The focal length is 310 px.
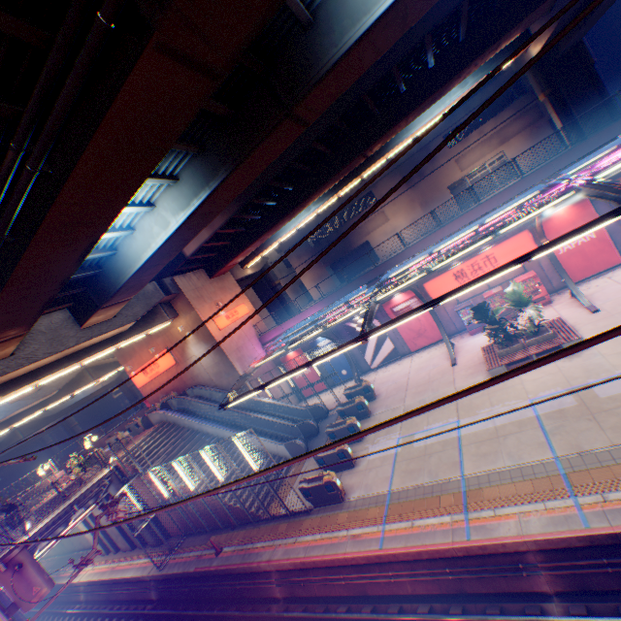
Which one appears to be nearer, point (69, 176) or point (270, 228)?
point (69, 176)

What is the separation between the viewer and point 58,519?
57.8 feet

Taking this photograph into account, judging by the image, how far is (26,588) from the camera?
873 cm

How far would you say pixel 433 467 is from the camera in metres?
12.5

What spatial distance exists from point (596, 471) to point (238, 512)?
15884 mm

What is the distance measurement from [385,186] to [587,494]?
37503 millimetres

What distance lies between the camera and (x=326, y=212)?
142ft

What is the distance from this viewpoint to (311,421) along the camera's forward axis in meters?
21.0

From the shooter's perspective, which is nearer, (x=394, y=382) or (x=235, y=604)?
(x=235, y=604)

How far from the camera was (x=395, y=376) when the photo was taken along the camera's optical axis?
21.9m

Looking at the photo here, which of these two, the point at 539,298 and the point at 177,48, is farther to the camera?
the point at 539,298

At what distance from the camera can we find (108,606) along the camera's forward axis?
19375mm

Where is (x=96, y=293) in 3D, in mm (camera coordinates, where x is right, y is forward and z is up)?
(-11305, 16406, 897)

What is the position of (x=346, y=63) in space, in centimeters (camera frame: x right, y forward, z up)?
(112, 952, 757)

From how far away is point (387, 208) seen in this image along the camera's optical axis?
40312mm

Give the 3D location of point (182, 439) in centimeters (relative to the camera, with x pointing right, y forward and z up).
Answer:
(-879, 2139, -886)

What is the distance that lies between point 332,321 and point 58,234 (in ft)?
31.8

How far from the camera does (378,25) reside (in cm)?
875

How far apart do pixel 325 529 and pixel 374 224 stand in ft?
120

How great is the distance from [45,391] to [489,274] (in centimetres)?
3391

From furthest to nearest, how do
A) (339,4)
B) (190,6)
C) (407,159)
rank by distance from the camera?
1. (407,159)
2. (339,4)
3. (190,6)

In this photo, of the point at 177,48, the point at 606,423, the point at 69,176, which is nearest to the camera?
the point at 177,48

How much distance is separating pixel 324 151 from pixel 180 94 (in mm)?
14255
